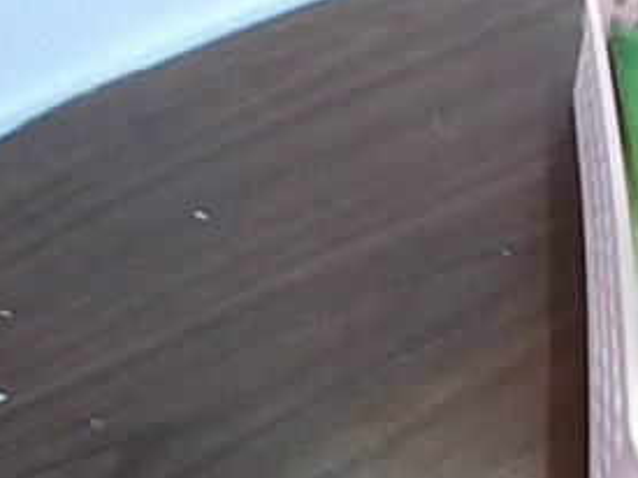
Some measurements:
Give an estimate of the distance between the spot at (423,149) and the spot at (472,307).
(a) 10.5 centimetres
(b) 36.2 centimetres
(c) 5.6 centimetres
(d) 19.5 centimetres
a
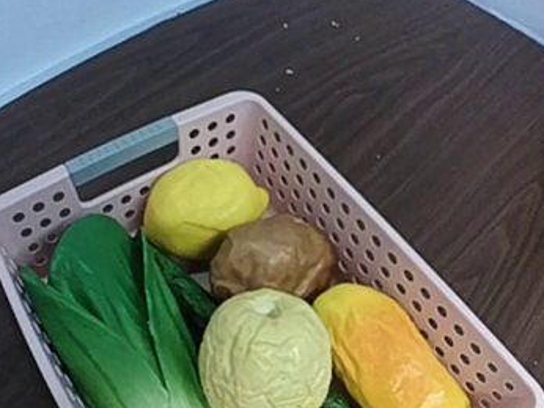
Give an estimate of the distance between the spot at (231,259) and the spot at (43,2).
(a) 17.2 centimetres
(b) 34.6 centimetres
b
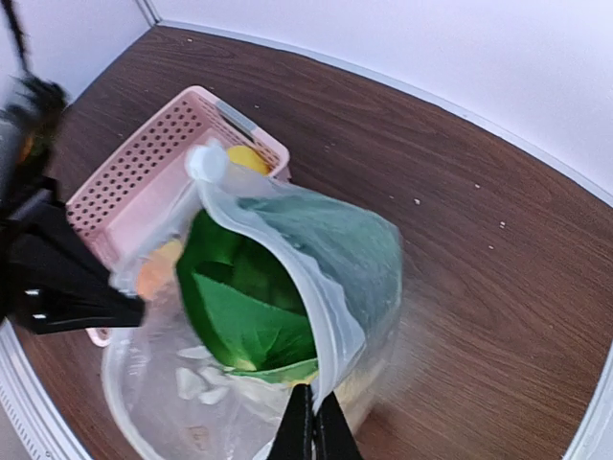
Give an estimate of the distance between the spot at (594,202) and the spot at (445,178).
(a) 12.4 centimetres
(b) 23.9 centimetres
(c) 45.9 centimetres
b
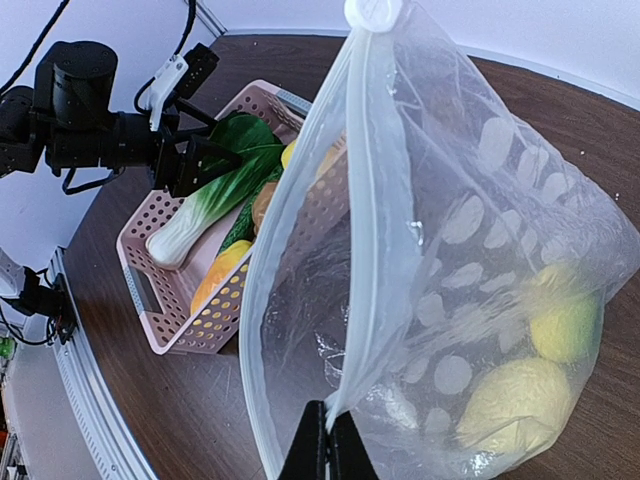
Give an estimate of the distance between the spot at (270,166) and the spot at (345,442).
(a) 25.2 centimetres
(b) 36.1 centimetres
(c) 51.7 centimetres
b
